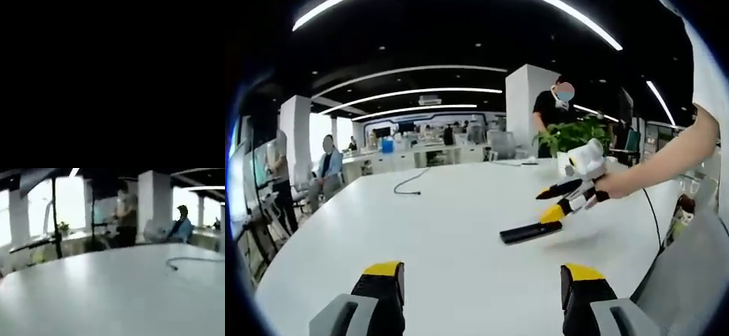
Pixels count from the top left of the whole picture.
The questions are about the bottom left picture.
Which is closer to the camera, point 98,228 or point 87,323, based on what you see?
point 87,323

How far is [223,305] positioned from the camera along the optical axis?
0.248 m

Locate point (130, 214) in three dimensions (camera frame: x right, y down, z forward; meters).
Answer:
(0.281, -0.651, 2.580)

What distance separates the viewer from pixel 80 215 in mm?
3551

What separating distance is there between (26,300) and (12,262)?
3323mm

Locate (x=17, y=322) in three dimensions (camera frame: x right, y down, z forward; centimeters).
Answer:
(-20.5, 12.6, 25.1)

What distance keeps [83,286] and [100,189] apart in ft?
5.280

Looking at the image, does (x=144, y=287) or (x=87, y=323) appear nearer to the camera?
(x=87, y=323)

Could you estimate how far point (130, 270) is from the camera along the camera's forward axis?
0.499m

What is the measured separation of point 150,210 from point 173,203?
723mm

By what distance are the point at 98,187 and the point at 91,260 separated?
136.2cm

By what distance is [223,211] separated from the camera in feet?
13.901

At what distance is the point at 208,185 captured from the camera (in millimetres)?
3724

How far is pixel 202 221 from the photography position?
14.067 ft

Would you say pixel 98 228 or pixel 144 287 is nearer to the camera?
pixel 144 287

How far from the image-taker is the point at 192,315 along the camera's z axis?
0.231m

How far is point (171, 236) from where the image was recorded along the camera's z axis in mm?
2477
